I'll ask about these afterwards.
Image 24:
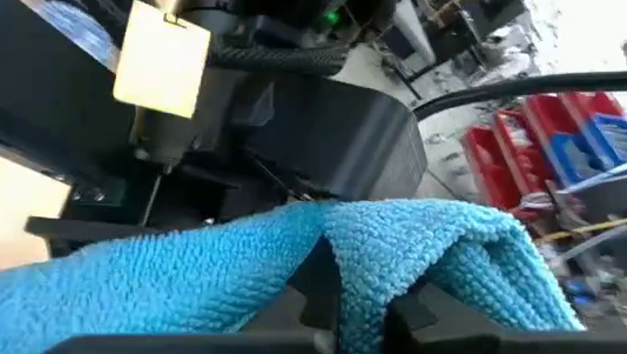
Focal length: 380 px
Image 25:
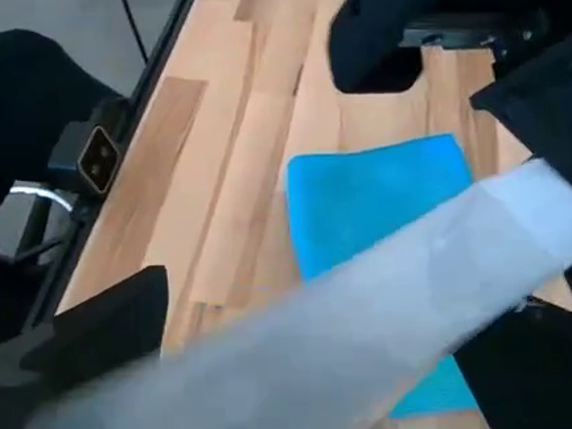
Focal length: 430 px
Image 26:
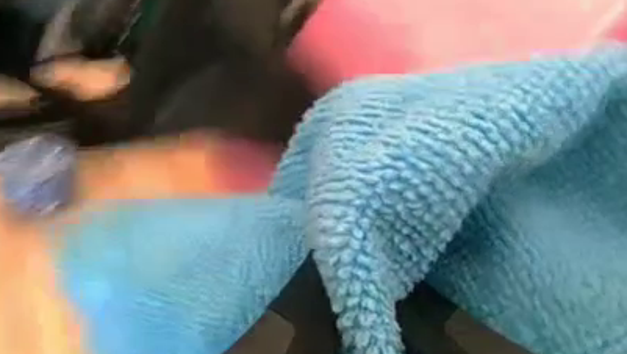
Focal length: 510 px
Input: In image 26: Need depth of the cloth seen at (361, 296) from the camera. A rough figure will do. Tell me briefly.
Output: Roughly 70mm from the viewpoint.
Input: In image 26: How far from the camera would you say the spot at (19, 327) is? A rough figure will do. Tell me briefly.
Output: Roughly 319mm from the viewpoint.
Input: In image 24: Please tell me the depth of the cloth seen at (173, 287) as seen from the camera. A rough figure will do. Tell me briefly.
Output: Close to 82mm.
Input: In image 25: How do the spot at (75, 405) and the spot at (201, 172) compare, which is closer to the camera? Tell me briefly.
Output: The spot at (75, 405) is in front.
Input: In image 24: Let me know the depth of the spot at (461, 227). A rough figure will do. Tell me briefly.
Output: 77mm or so.
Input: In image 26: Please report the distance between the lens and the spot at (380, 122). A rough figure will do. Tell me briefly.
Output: I'd estimate 85mm.
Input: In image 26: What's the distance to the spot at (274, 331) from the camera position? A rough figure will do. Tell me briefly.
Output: Depth: 65mm.
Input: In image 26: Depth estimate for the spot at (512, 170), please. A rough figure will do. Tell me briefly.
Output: Around 86mm.
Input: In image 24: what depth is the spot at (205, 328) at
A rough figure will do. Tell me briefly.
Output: The depth is 79mm.
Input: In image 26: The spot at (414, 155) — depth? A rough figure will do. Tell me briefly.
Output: About 78mm from the camera.
